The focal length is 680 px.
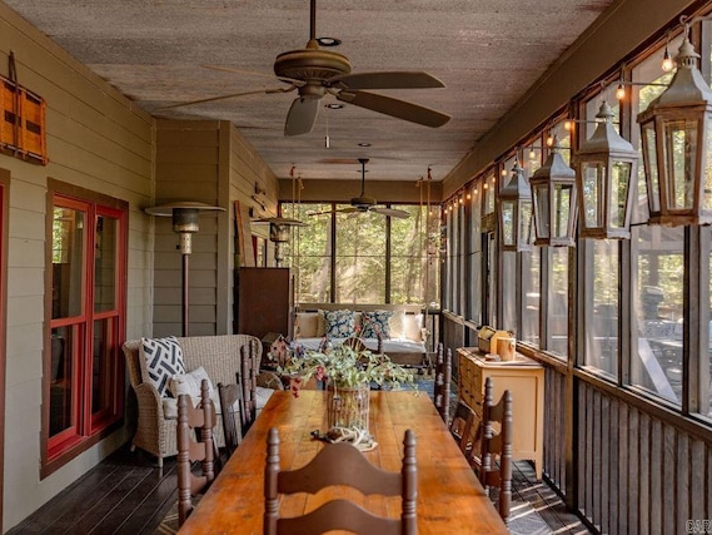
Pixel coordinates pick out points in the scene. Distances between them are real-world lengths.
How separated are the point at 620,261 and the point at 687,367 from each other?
3.08ft

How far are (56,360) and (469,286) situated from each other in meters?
5.50

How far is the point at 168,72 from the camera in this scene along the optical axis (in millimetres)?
5099

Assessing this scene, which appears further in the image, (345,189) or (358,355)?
(345,189)

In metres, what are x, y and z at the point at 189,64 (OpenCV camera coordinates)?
(-1.19, -1.45, 4.87)

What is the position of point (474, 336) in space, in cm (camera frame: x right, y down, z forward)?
(147, 85, 835)

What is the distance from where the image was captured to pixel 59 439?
4807 millimetres

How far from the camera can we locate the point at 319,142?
807 cm

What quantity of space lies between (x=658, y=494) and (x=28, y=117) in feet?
13.1

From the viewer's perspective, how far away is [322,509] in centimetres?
175

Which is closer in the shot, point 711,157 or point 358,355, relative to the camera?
point 711,157

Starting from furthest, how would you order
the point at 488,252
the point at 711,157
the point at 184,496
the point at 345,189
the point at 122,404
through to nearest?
the point at 345,189 → the point at 488,252 → the point at 122,404 → the point at 184,496 → the point at 711,157

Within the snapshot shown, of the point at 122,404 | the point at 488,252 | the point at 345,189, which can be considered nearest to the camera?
the point at 122,404

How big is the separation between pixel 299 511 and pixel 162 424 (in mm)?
3471

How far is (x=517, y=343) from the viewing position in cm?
603

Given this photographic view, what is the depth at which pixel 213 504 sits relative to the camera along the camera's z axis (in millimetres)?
2238

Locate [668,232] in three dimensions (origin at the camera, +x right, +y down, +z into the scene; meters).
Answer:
(1.47, -0.16, 3.17)

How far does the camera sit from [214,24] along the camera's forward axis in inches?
161

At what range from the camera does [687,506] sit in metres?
2.87

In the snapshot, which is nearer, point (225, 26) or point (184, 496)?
point (184, 496)

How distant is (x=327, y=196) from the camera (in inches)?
453

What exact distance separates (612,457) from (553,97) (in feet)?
8.40

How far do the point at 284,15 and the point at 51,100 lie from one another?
5.60 ft
